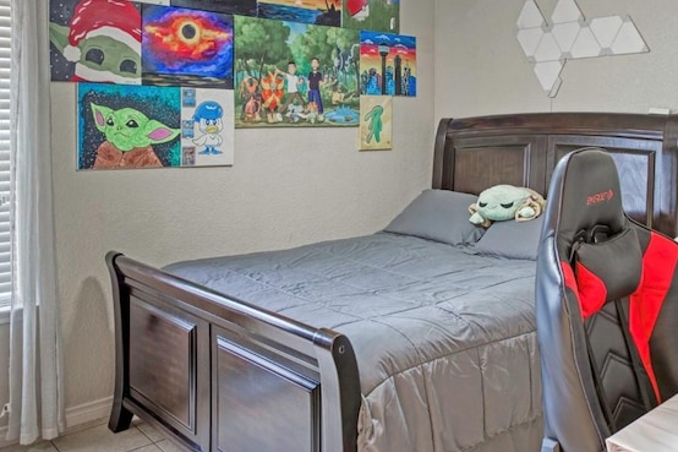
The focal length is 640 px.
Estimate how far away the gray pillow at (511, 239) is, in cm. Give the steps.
Edge pixels: (473, 246), (538, 246)
Real span ≈ 36.0 cm
Span in the image = 538 - 473 = 65 px
Distance from the camera = focal length · real span / span in the image = 640 · 36.0 / 65 = 354.5 cm
